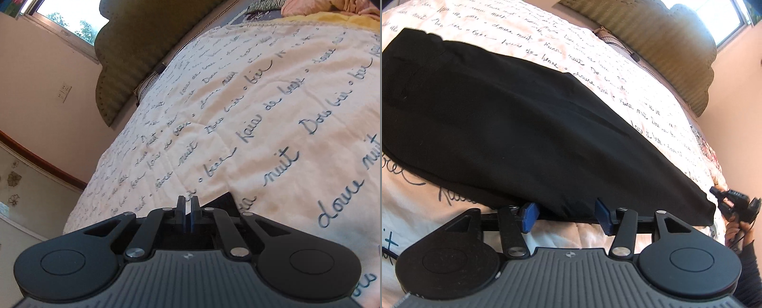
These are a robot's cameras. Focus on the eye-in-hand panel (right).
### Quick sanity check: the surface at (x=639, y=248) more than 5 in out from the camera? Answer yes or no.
Yes.

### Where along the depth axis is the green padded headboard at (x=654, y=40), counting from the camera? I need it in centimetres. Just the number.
110.7

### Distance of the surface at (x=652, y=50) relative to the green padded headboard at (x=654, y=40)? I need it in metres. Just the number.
0.110

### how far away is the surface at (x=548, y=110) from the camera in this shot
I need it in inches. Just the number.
8.0

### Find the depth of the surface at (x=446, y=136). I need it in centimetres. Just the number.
12.1

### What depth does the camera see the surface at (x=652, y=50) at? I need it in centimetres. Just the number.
119.9

